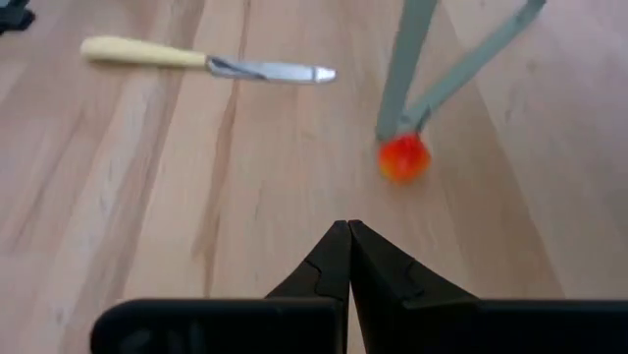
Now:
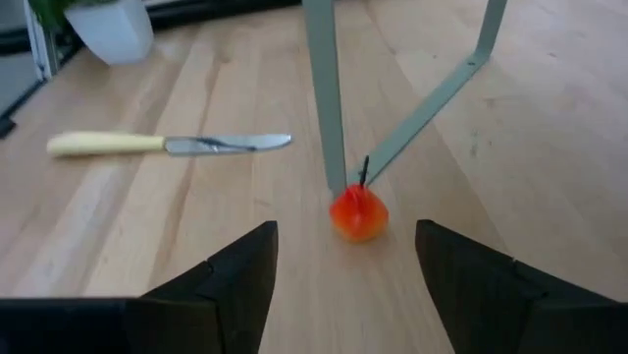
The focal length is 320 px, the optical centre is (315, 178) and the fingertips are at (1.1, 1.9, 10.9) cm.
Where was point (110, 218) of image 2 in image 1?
[160, 131]
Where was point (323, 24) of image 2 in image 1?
out of view
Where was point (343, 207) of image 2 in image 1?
[394, 151]
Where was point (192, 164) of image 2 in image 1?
[236, 88]
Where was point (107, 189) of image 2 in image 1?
[151, 101]
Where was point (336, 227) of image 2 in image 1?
[383, 169]
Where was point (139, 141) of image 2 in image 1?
[181, 56]
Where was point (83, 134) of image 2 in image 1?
[120, 40]
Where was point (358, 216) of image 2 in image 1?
[405, 160]
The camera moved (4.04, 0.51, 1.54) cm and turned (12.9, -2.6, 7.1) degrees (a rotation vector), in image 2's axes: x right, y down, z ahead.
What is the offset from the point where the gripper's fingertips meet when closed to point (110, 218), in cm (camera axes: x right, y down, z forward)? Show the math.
In image 1: (160, 131)
Lens distortion: small
With the camera's turn undone = (160, 131) rotated by (-12.9, 2.6, -7.1) degrees = (178, 222)
Shift in x = 178 − 110 = 68 px
Pixels from centre = 178 − 315 = -137 px
Depth = (focal length × move right − pixels from centre × move ahead) ÷ shift = (320 × 4.04 − (-137) × 1.54) ÷ 68 = (1292.8 − (-210.98)) ÷ 68 = 1503.78 ÷ 68 = 22.1 cm
Right of the camera = (x − centre x) × depth ÷ focal length = (110 − 315) × 22.1 ÷ 320 = -14.2 cm
Down from the camera = (y − centre y) × depth ÷ focal length = (218 − 178) × 22.1 ÷ 320 = 2.8 cm
Offset = (right, down, depth) − fingertips = (-14.2, 2.8, 22.1) − (1.1, 1.9, 10.9) = (-15.3, 0.9, 11.2) cm
Between the fingers? no
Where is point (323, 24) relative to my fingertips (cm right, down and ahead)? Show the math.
In image 1: out of view, so can't triangulate
Depth by eye ≈ 12.1 cm
Right of the camera = (x − centre x) × depth ÷ focal length = (323 − 315) × 12.1 ÷ 320 = 0.3 cm
Down from the camera = (y − centre y) × depth ÷ focal length = (24 − 178) × 12.1 ÷ 320 = -5.8 cm
Offset = (right, down, depth) − fingertips = (0.3, -5.8, 12.1) − (1.1, 1.9, 10.9) = (-0.8, -7.7, 1.2) cm
Between the fingers? no
